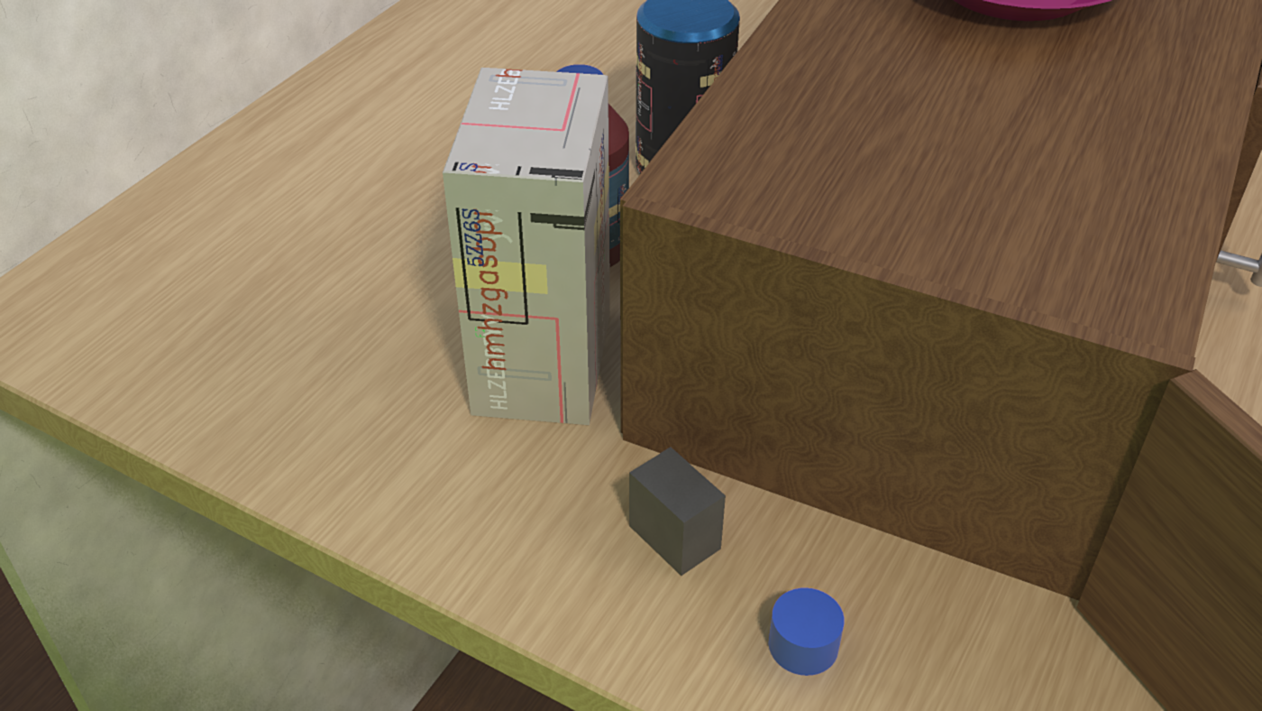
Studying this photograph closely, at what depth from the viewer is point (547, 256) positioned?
25.42 inches

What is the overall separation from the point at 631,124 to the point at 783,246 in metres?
0.386

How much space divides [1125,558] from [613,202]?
365 mm

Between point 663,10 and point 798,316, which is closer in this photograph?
point 798,316

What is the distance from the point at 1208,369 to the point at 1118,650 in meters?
0.226

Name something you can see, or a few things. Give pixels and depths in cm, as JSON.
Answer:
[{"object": "cylinder", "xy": [806, 631], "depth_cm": 60.2}, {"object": "block", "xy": [676, 511], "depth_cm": 62.9}]

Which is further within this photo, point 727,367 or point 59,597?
point 59,597

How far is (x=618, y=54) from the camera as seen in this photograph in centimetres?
101.8

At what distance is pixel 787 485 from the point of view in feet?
2.244

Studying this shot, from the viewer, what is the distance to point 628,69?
3.289 ft

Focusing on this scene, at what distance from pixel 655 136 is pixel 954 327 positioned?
0.343m

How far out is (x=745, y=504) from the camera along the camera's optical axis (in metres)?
0.687

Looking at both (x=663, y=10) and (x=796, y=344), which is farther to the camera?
(x=663, y=10)

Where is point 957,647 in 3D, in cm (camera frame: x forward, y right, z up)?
(62.3, 15.8, -14.1)

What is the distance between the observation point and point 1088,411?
0.565 meters

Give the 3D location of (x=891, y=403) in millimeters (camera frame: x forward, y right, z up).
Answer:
(613, 124, -23)

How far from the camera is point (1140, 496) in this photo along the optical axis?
22.31 inches

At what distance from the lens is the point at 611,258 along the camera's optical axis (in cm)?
82.5
